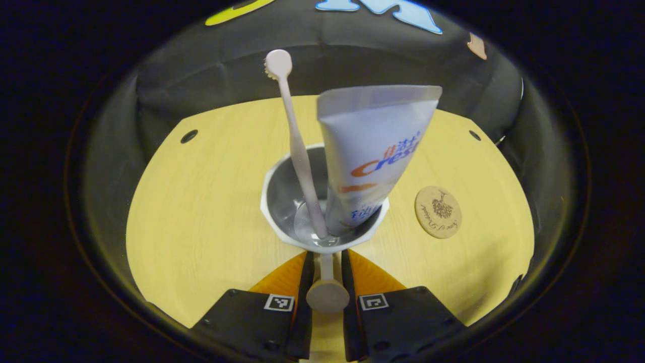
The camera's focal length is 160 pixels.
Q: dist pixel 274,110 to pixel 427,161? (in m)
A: My estimate is 0.368 m.
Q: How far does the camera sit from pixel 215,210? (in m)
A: Somewhere near 0.190 m.
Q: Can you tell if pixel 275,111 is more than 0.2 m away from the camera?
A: Yes
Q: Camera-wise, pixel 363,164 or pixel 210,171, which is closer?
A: Pixel 363,164 is the nearer one.
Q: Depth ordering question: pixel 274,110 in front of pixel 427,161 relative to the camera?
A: No
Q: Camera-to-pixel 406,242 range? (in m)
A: 0.175 m, roughly.
